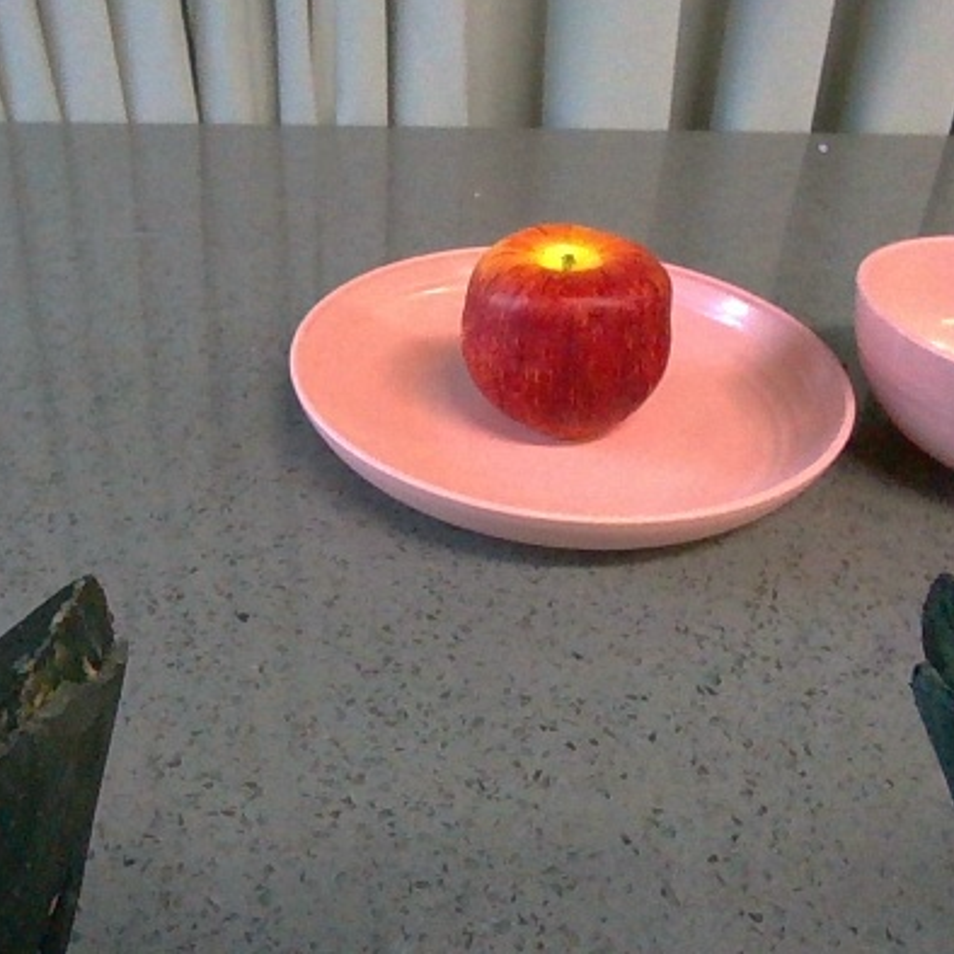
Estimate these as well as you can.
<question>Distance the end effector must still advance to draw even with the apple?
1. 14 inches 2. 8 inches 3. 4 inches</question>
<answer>2</answer>
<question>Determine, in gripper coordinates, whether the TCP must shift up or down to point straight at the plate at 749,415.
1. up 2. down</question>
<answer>2</answer>
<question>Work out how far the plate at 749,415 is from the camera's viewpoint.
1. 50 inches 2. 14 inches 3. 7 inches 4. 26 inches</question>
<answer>2</answer>
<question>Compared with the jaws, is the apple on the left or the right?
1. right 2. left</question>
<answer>1</answer>
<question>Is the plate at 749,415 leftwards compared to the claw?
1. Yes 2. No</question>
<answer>2</answer>
